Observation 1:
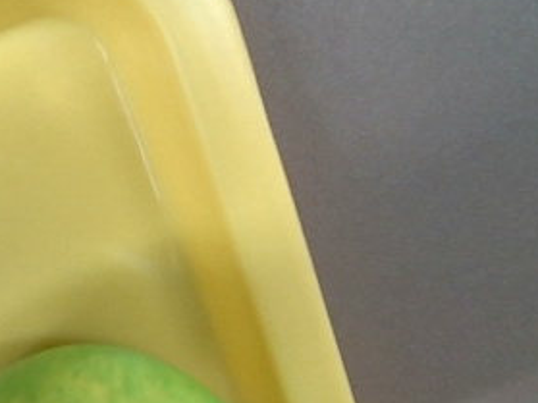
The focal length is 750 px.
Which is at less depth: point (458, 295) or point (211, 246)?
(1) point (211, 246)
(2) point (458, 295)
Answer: (1) point (211, 246)
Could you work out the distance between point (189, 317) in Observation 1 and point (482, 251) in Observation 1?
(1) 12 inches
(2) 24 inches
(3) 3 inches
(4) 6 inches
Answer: (3) 3 inches
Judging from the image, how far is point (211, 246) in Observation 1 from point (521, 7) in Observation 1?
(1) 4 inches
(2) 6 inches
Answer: (1) 4 inches
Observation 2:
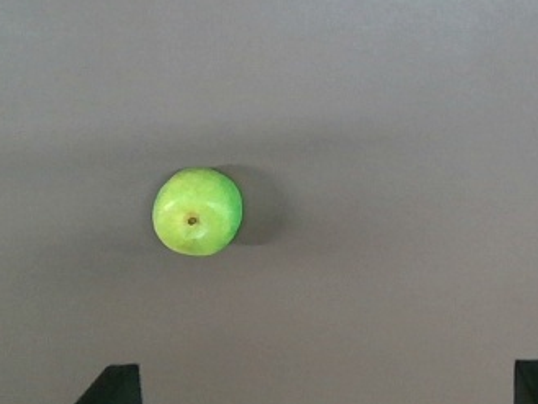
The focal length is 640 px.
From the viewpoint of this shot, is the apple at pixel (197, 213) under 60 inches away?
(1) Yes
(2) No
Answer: (1) Yes
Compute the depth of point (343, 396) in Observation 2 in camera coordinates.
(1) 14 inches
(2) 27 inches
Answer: (2) 27 inches
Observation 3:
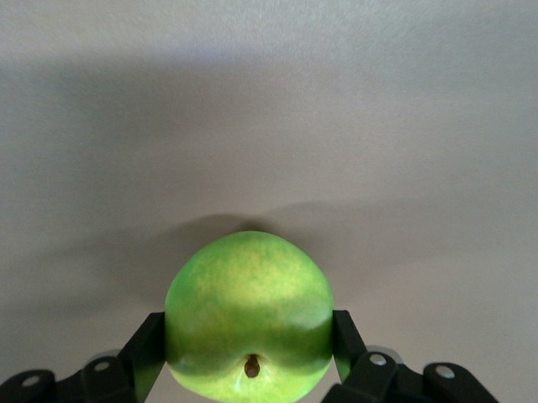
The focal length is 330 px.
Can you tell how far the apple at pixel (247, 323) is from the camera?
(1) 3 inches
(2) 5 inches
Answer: (2) 5 inches
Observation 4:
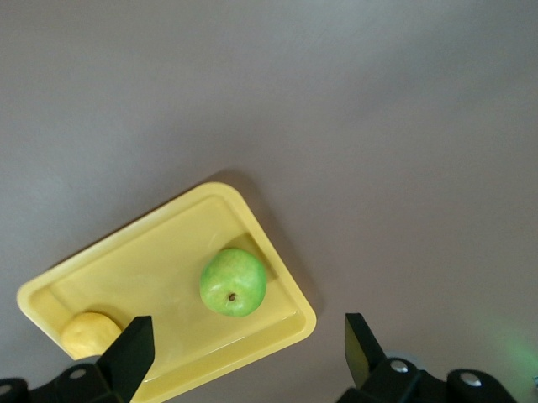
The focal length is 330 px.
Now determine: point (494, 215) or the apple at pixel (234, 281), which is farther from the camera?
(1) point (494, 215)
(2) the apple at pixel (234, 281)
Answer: (1) point (494, 215)
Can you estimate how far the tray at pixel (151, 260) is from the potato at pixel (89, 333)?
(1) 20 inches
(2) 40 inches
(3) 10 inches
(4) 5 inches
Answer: (4) 5 inches
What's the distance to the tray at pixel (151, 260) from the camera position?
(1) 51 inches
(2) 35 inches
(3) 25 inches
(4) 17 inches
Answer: (4) 17 inches
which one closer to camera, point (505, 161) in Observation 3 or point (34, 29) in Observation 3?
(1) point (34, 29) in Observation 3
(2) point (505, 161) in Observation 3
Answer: (1) point (34, 29) in Observation 3
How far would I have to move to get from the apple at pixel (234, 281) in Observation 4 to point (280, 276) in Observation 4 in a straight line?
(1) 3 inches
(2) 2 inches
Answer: (1) 3 inches
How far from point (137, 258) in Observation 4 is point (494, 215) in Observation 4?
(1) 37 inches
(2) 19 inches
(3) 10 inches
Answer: (2) 19 inches
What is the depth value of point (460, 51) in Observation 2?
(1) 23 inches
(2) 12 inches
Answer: (1) 23 inches
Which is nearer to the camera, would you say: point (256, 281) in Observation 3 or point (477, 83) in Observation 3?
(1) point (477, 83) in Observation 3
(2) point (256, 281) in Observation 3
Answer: (2) point (256, 281) in Observation 3
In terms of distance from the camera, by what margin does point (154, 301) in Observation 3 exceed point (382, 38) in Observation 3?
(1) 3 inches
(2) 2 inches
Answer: (2) 2 inches
